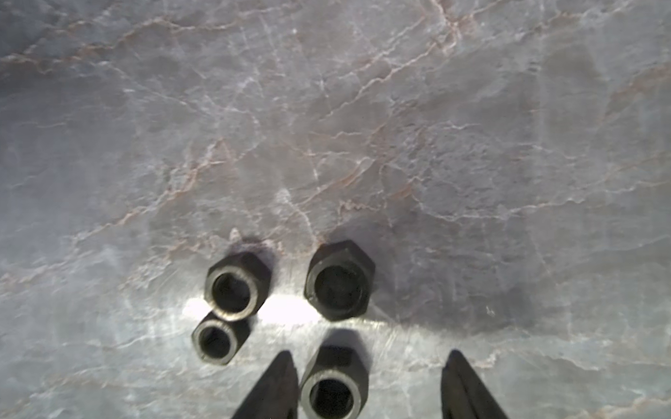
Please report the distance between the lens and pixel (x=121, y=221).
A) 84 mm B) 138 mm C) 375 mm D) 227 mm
B)

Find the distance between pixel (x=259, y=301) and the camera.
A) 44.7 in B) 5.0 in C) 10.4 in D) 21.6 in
B)

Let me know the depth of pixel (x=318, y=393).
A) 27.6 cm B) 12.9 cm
B)

